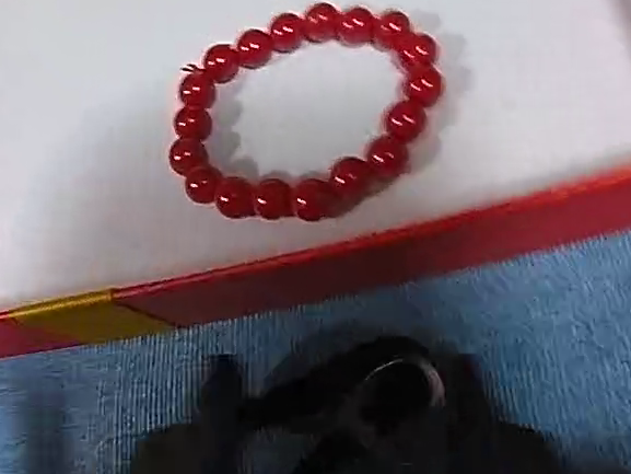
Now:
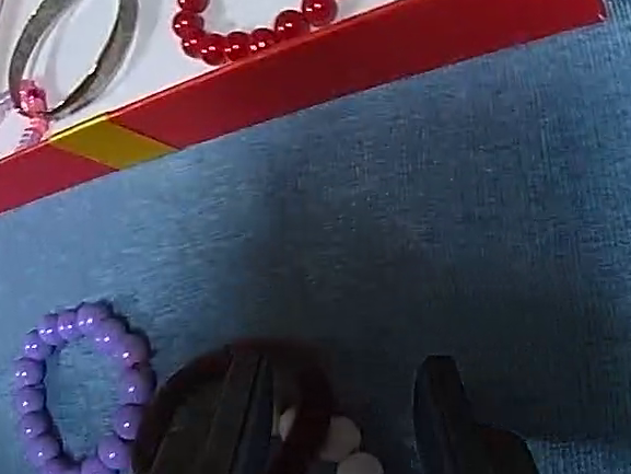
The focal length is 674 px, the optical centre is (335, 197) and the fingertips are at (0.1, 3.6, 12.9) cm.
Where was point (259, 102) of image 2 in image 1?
[311, 280]
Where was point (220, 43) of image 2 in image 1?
[245, 190]
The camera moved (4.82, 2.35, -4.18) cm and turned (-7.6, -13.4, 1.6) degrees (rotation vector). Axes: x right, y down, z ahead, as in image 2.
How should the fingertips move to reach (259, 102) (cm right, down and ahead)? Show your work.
Same point in image 1: (311, 280)
Lens distortion: small
Corrected for the turn = (311, 280) rotated by (7.6, 13.4, -1.6) degrees = (471, 189)
Disparity in x = 471 − 259 = 212 px
Pixels from centre = 471 − 335 = 136 px
Depth = (focal length × move right − pixels from centre × move ahead) ÷ disparity = (674 × 4.82 − 136 × (-4.18)) ÷ 212 = (3248.68 − (-568.48)) ÷ 212 = 3817.16 ÷ 212 = 18.0 cm
Right of the camera = (x − centre x) × depth ÷ focal length = (259 − 335) × 18.0 ÷ 674 = -2.0 cm
Down from the camera = (y − centre y) × depth ÷ focal length = (102 − 197) × 18.0 ÷ 674 = -2.5 cm
Offset = (right, down, depth) − fingertips = (-2.0, -2.5, 18.0) − (0.1, 3.6, 12.9) = (-2.1, -6.1, 5.1) cm
Between the fingers? no
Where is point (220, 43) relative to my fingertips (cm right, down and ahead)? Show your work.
Same point in image 1: (245, 190)
Lens distortion: small
Corrected for the turn = (245, 190) rotated by (7.6, 13.4, -1.6) degrees = (402, 100)
Disparity in x = 402 − 220 = 182 px
Pixels from centre = 402 − 335 = 67 px
Depth = (focal length × move right − pixels from centre × move ahead) ÷ disparity = (674 × 4.82 − 67 × (-4.18)) ÷ 182 = (3248.68 − (-280.06)) ÷ 182 = 3528.74 ÷ 182 = 19.4 cm
Right of the camera ≈ -3.4 cm
Down from the camera ≈ -4.6 cm
Offset = (right, down, depth) − fingertips = (-3.4, -4.6, 19.4) − (0.1, 3.6, 12.9) = (-3.5, -8.2, 6.5) cm
Between the fingers? no
